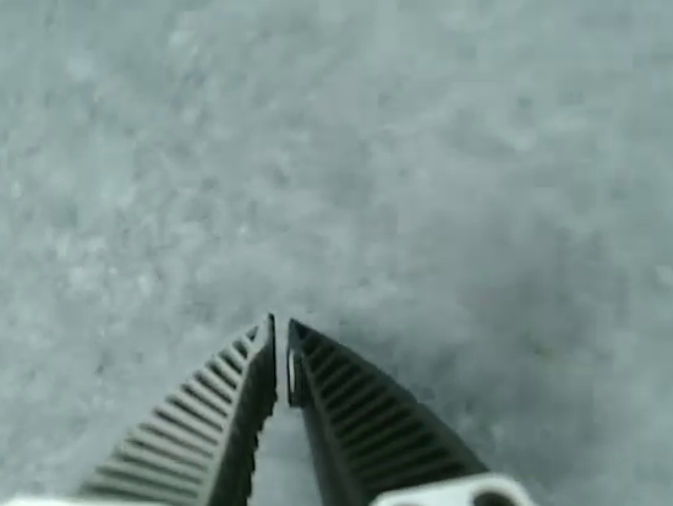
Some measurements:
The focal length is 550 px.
Can you tell how far the surface at (655,433) is from the camera?
Answer:
About 15.2 centimetres.
Of the two, the surface at (147,467) and the surface at (74,109), which is closest to the camera?
Answer:
The surface at (147,467).
Measure the surface at (458,17) to the surface at (655,433), straight line.
Answer:
About 13.6 centimetres.
Would you say the surface at (289,266) lies more than 21 centimetres from where the camera is?
Answer:
Nope.
